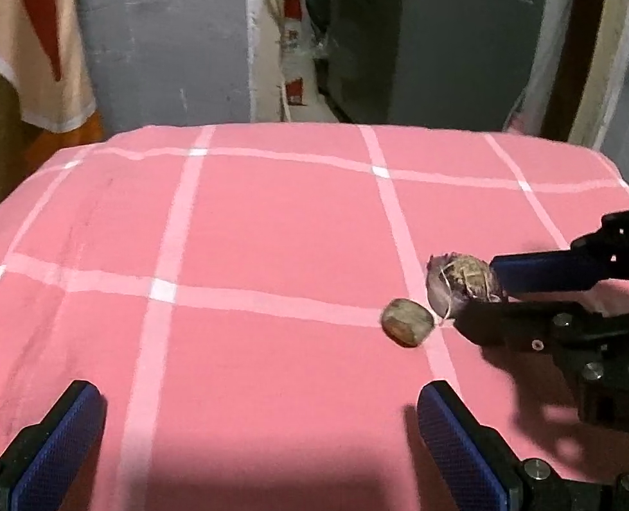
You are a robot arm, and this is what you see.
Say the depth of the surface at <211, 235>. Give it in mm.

165 mm.

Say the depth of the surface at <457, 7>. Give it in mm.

809 mm.

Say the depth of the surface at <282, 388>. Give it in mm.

124 mm.

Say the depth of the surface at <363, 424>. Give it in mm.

120 mm.

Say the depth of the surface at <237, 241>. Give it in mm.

167 mm.

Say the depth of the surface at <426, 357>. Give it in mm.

144 mm.

